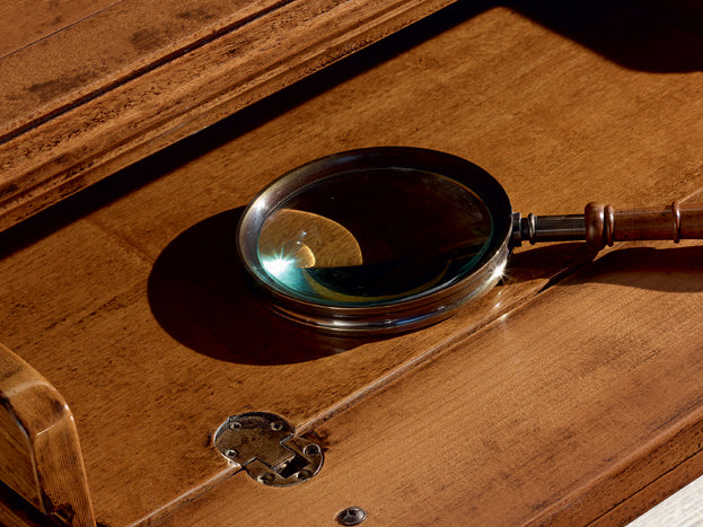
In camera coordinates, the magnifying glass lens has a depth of 84.9 centimeters.
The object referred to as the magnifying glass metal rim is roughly 9.1 centimeters long.
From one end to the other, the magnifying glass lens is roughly 8.2 centimeters.
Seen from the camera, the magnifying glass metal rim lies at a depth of 80.8 centimeters.
